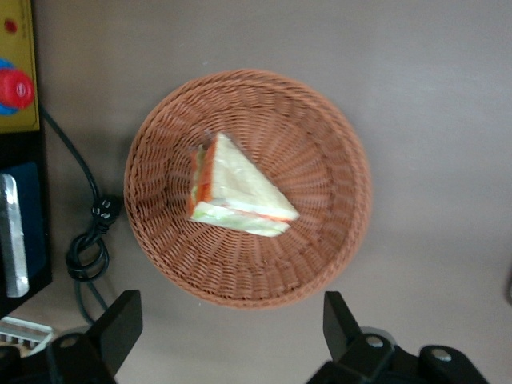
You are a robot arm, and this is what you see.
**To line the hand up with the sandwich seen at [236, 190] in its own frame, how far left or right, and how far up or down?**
left: 0.01 meters / up: 0.03 meters

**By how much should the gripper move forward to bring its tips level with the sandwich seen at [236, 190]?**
approximately 0.16 meters

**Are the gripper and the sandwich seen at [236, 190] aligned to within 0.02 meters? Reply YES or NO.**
NO

